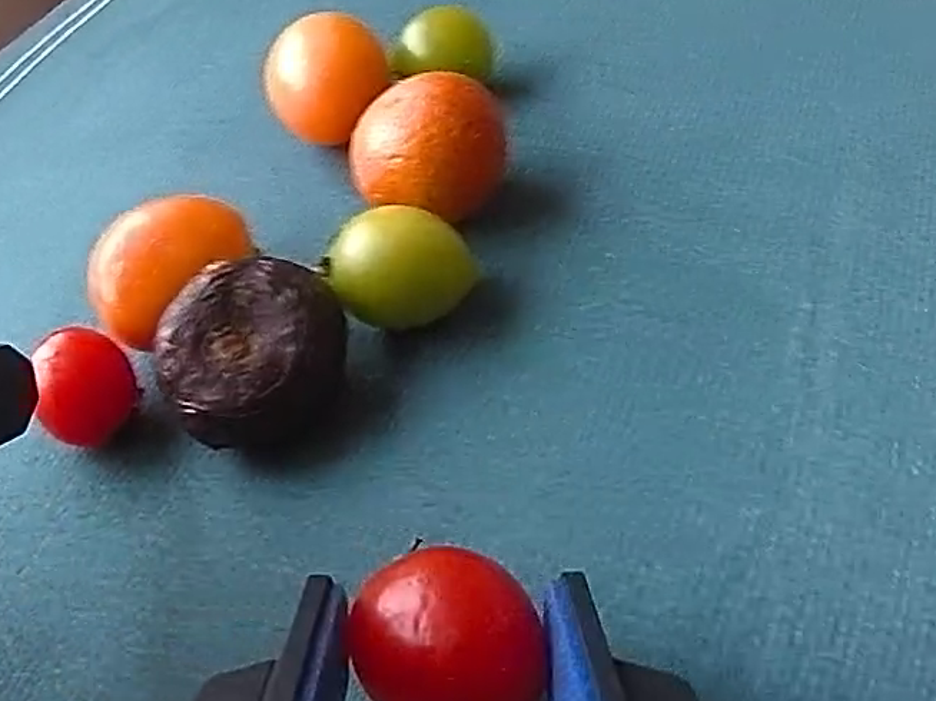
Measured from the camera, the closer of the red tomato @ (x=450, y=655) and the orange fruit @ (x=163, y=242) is the red tomato.
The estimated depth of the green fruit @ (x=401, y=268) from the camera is 184 mm.
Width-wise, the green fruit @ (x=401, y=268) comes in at 29 mm.
